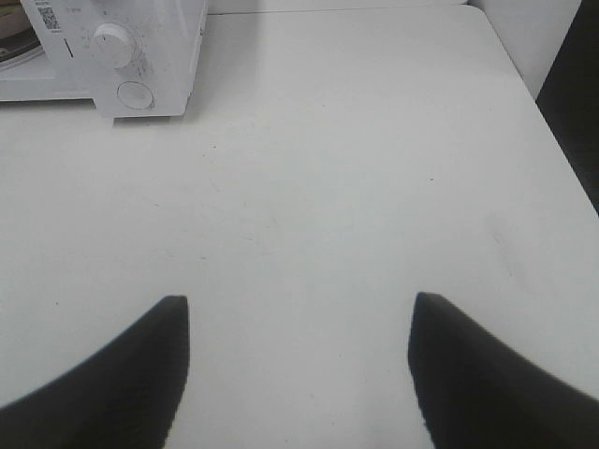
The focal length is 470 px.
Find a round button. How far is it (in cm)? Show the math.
Pixel: (134, 94)
Opposite edges: (117, 95), (153, 95)
Span in pixels = 153 − 117 = 36 px
Physical span ≈ 3.6 cm
Distance = focal length × physical span / span in pixels = 470 × 3.6 / 36 = 47.0 cm
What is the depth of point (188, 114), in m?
0.542
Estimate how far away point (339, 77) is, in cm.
58.4
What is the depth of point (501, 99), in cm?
54.9
